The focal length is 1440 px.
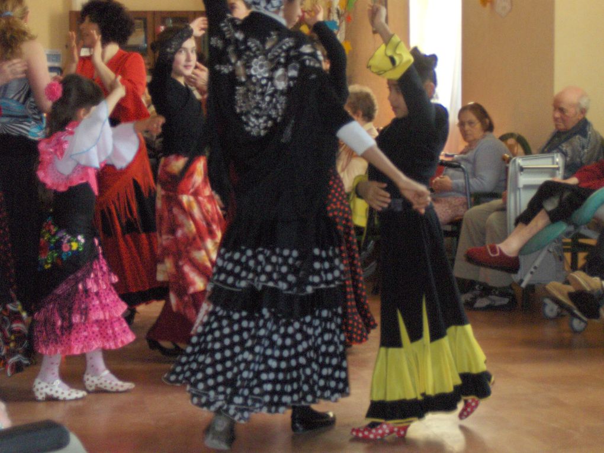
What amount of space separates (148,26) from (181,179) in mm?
14384

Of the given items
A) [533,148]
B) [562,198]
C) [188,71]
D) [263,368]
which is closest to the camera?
[263,368]

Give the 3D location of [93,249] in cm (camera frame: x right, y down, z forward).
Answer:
(-80, 9, 550)

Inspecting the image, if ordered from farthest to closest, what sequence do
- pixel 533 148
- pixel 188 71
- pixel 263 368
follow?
1. pixel 533 148
2. pixel 188 71
3. pixel 263 368

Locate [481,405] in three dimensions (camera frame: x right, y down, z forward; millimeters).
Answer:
(636, 637, 5105)

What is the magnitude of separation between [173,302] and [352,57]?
33.3 feet

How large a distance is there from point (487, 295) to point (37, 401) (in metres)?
3.85

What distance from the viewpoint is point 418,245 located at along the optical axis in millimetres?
4425

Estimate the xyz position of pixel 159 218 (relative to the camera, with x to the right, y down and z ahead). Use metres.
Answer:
(-0.62, -0.03, 6.27)

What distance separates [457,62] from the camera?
40.7ft

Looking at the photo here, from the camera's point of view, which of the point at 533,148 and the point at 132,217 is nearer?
the point at 132,217

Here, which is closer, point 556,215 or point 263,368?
point 263,368

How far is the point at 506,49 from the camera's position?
1027 centimetres

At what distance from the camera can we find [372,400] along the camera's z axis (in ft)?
14.4

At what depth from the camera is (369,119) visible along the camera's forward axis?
339 inches

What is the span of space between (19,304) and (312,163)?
214 centimetres

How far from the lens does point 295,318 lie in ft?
13.8

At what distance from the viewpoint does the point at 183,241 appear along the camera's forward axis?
6.16 meters

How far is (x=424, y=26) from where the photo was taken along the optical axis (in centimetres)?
1355

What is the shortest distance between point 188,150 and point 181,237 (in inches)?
14.8

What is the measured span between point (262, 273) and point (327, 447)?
0.60 m

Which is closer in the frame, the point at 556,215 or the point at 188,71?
the point at 188,71

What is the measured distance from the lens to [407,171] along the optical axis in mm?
4477
